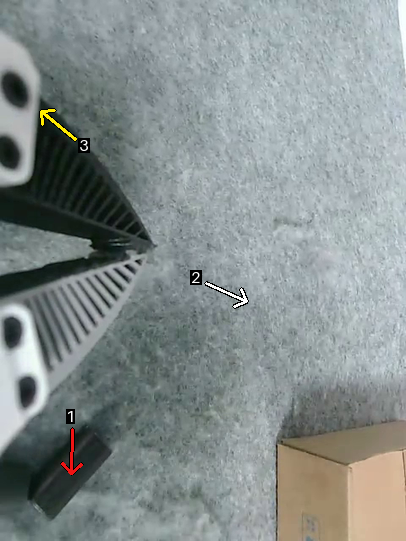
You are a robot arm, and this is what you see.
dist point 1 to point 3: 13.9 cm
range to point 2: 24.1 cm
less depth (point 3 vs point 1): point 3
